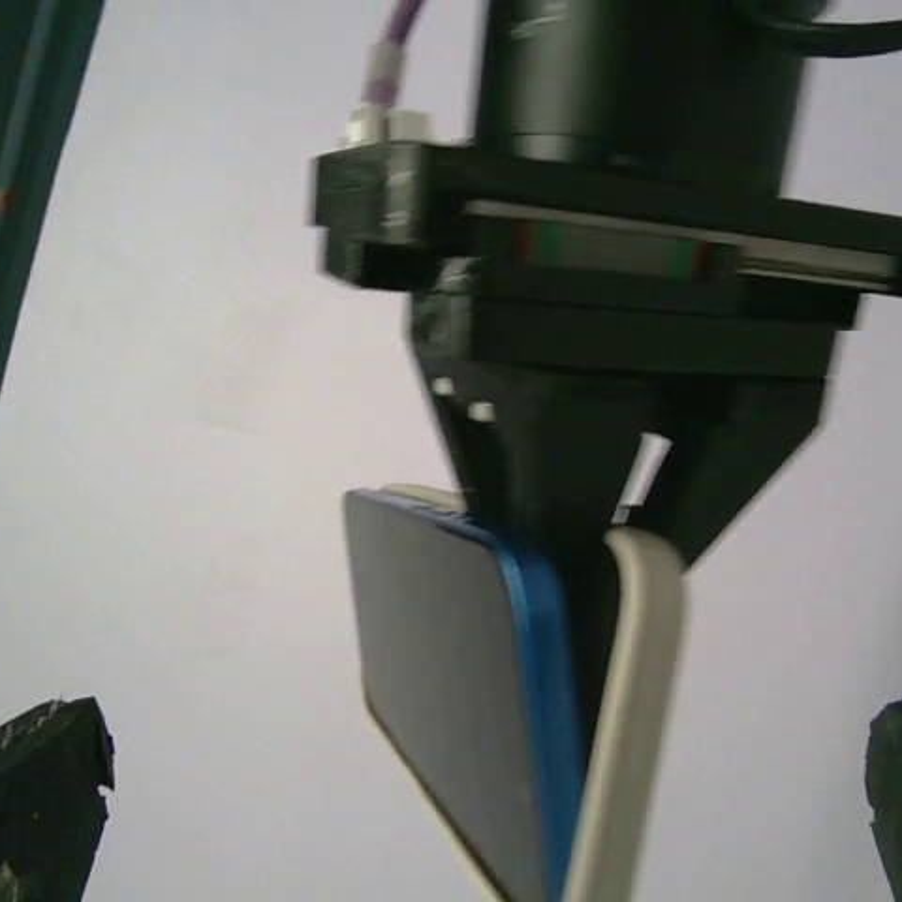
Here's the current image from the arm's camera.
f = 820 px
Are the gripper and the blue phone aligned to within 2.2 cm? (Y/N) N.
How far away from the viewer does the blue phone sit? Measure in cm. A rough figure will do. 15 cm.
